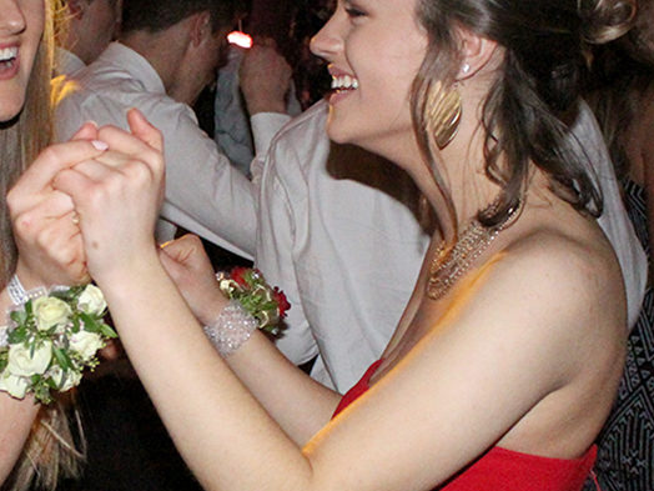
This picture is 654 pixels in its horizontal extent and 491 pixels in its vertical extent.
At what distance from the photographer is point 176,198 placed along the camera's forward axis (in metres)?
3.43

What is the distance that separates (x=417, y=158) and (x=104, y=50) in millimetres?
2521

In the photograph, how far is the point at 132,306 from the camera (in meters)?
1.23

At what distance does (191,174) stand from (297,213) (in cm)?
103

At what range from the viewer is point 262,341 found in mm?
1872

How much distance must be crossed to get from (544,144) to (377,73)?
0.27 meters

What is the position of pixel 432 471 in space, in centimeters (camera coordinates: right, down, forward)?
(12, 27, 134)

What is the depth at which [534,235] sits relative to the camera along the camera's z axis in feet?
4.96

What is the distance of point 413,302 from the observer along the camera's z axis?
1958 mm

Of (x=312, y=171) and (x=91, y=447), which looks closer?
(x=312, y=171)

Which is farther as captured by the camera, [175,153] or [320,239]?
[175,153]

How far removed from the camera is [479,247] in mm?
1673

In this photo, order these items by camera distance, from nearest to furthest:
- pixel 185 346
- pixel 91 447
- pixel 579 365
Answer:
pixel 185 346 < pixel 579 365 < pixel 91 447

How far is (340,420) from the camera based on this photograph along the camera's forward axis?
1336 mm

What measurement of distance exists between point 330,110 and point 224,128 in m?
3.26

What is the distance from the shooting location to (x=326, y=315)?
242cm

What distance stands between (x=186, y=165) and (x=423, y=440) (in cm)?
218

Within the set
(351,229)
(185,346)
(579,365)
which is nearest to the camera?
(185,346)

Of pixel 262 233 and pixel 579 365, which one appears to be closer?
pixel 579 365

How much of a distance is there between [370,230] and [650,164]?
82 cm

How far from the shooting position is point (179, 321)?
1.24m

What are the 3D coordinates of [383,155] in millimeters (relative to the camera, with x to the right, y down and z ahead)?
(88, -140, 1746)

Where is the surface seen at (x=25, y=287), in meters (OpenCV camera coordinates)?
(-0.37, 0.05, 1.34)
